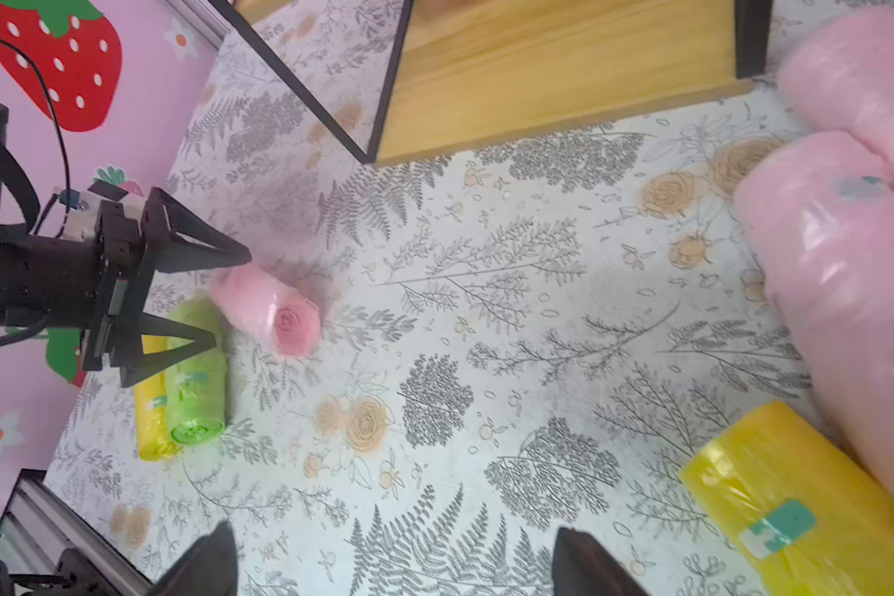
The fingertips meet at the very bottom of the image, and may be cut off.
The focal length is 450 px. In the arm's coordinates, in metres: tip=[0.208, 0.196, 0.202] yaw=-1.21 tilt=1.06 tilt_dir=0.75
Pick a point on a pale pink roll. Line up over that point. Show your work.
Pale pink roll: at (880, 281)
Going straight down, the gripper lands at: (600, 561)
Gap right in the picture ≈ 0.131 m
Gap up in the picture ≈ 0.090 m
Picture right, in the arm's axes = (cos(yaw), sin(yaw)) = (cos(-1.21), sin(-1.21)) = (0.353, -0.936)
Picture up, in the arm's axes = (-sin(yaw), cos(yaw)) = (0.936, 0.353)
Move = gap right · picture right + gap up · picture up = 0.131 · (0.353, -0.936) + 0.090 · (0.936, 0.353) = (0.130, -0.091) m
New position = tip + move = (0.208, 0.196) + (0.130, -0.091) = (0.338, 0.105) m
Length of the move = √(0.130² + (-0.091)²) = 0.159 m
Lined up already (within 0.02 m)? 0.159 ≥ 0.02, so no
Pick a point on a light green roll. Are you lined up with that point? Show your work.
Light green roll: at (197, 376)
Going straight down, the gripper lands at: (600, 561)
Gap right in the picture ≈ -0.318 m
Gap up in the picture ≈ 0.139 m
Picture right, in the arm's axes = (cos(yaw), sin(yaw)) = (cos(-1.21), sin(-1.21)) = (0.353, -0.936)
Picture up, in the arm's axes = (-sin(yaw), cos(yaw)) = (0.936, 0.353)
Move = gap right · picture right + gap up · picture up = -0.318 · (0.353, -0.936) + 0.139 · (0.936, 0.353) = (0.018, 0.347) m
New position = tip + move = (0.208, 0.196) + (0.018, 0.347) = (0.226, 0.543) m
Length of the move = √(0.018² + 0.347²) = 0.347 m
Lined up (within 0.02 m)? 0.347 ≥ 0.02, so no
